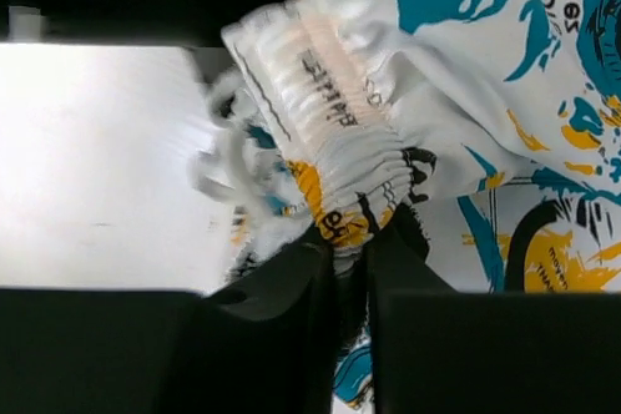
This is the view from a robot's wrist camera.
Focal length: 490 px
The distance separating the shorts at (590, 35) from the fingertips is 90 mm.
